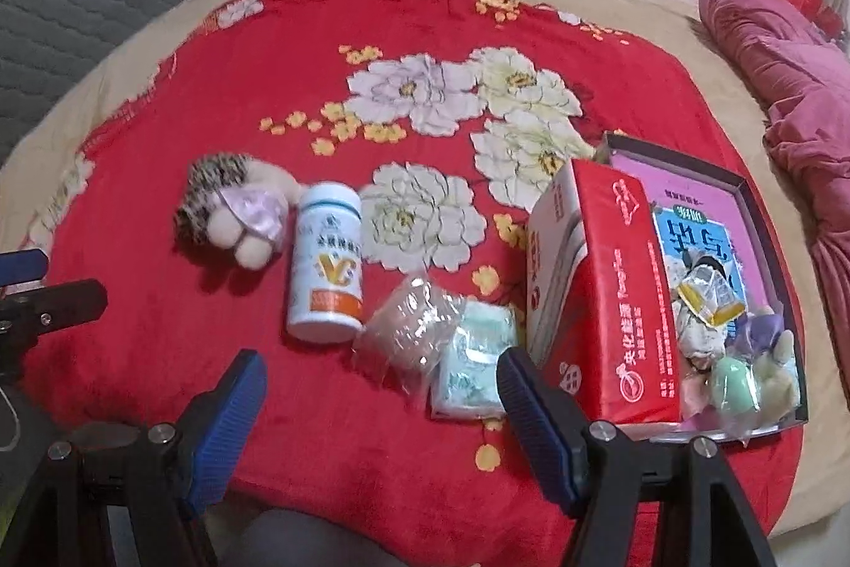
### Which side should I shove the plush hedgehog from, right or left, so it slides out of the frame across the more distant side edge?
[A] right [B] left
[B] left

### Which side border of the image, right or left, has more space between it and the red tissue box at pixel <609, 290>?
[A] left [B] right
[A] left

